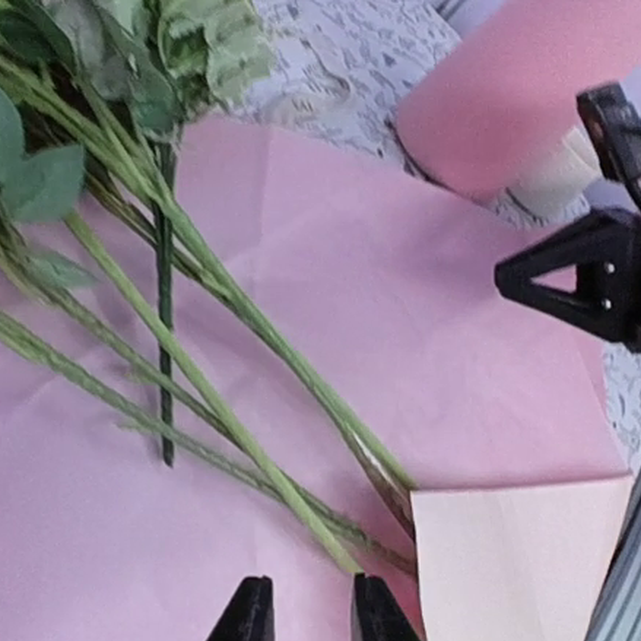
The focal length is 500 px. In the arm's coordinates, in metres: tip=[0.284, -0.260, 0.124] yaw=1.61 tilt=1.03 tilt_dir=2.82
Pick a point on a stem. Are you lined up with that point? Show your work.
Stem: pixel (81, 229)
Where the gripper would land, going straight down: (173, 585)
Error right in the image ≈ -0.066 m
Error up in the image ≈ 0.140 m
Image right, in the arm's axes = (cos(yaw), sin(yaw)) = (cos(1.61), sin(1.61)) = (-0.039, 0.999)
Image up, in the arm's axes = (-sin(yaw), cos(yaw)) = (-0.999, -0.039)
Move = error right × image right + error up × image up = -0.066 × (-0.039, 0.999) + 0.140 × (-0.999, -0.039) = (-0.137, -0.071) m
Goal = tip + move = (0.284, -0.260) + (-0.137, -0.071) = (0.147, -0.331) m
Distance to move = √((-0.137)² + (-0.071)²) = 0.154 m
Lined up (within 0.02 m)? 0.154 ≥ 0.02, so no
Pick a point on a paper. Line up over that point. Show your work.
Paper: pixel (513, 561)
Where the gripper would land, going straight down: (173, 585)
Error right in the image ≈ 0.211 m
Error up in the image ≈ 0.010 m
Image right, in the arm's axes = (cos(yaw), sin(yaw)) = (cos(1.61), sin(1.61)) = (-0.039, 0.999)
Image up, in the arm's axes = (-sin(yaw), cos(yaw)) = (-0.999, -0.039)
Move = error right × image right + error up × image up = 0.211 × (-0.039, 0.999) + 0.010 × (-0.999, -0.039) = (-0.018, 0.210) m
Goal = tip + move = (0.284, -0.260) + (-0.018, 0.210) = (0.266, -0.050) m
Distance to move = √((-0.018)² + 0.210²) = 0.211 m
Lined up already (within 0.02 m)? 0.211 ≥ 0.02, so no
